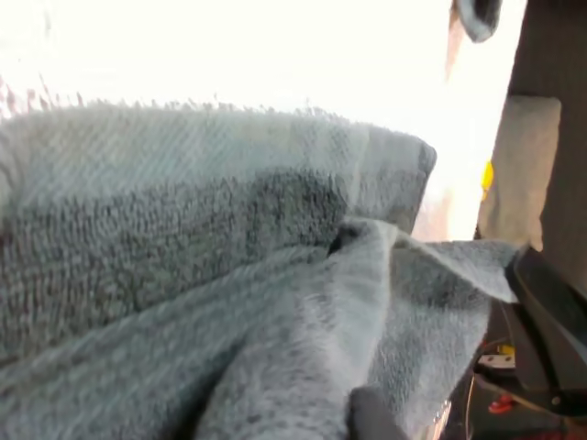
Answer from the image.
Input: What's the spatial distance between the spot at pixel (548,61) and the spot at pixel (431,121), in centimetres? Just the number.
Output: 65.9
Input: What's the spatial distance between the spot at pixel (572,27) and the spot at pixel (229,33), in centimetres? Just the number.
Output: 89.4
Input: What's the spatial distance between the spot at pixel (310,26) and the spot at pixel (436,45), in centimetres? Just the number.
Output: 15.9
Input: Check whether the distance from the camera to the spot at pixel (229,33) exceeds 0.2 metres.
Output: no
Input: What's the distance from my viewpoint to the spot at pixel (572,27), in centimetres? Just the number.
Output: 88.0
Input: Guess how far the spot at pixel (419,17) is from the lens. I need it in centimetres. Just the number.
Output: 28.4
